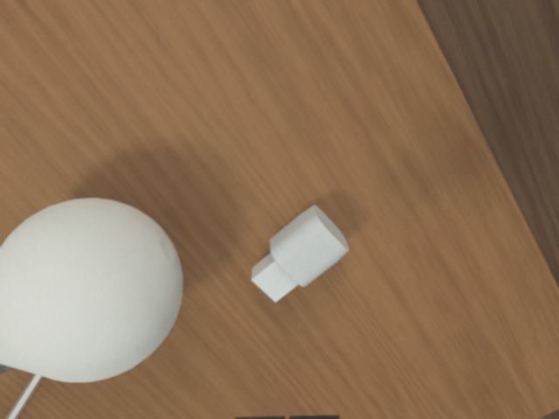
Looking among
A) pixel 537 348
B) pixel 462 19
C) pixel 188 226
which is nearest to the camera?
pixel 462 19

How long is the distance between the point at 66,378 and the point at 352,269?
10.7 cm

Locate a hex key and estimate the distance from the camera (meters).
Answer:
(24, 396), 0.197 meters

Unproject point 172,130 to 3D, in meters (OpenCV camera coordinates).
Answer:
(-0.037, -0.028, 0.159)

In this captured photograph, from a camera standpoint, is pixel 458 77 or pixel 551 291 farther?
pixel 551 291

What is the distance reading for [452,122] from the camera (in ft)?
0.530

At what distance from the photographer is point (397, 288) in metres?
0.187

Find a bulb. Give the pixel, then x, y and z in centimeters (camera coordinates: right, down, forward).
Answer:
(86, 291), at (-5.2, 2.2, 12.1)

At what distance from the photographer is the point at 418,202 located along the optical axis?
17.3 cm

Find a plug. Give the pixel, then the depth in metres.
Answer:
(300, 253), 0.159 metres

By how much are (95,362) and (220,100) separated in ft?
0.298

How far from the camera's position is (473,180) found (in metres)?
0.170

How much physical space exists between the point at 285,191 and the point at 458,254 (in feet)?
0.247

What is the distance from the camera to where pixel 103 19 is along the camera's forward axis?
14.5cm

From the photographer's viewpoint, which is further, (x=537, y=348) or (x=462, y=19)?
(x=537, y=348)

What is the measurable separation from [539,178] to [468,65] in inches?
2.09

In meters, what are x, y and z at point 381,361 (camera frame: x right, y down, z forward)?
(0.045, 0.068, 0.202)

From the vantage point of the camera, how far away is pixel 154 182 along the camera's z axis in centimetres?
16.6

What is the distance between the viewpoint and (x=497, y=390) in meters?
0.211

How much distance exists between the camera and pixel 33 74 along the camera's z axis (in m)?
0.150
